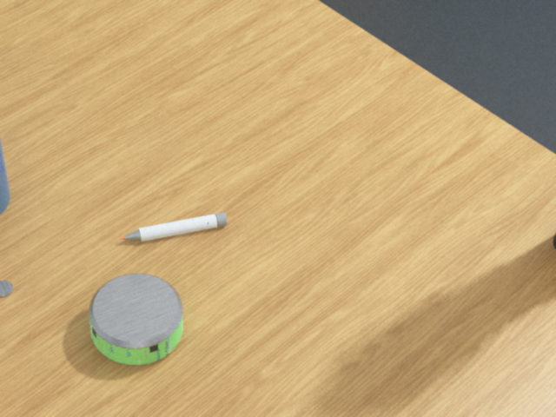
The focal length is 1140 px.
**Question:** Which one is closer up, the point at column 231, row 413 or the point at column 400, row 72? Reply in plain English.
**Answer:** The closer one is the point at column 231, row 413.

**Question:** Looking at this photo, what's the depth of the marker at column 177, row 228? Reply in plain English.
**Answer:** About 44.4 inches from the camera.

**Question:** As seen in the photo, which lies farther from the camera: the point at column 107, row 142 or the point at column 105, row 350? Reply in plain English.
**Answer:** the point at column 107, row 142

